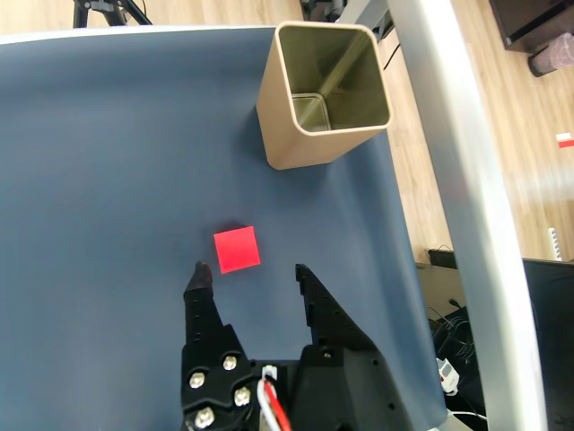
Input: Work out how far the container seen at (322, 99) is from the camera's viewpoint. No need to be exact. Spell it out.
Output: Twenty-two centimetres
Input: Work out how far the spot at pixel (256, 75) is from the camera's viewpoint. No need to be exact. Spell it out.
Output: Twenty-two centimetres
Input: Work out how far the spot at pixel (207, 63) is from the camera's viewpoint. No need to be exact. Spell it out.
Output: Twenty-one centimetres
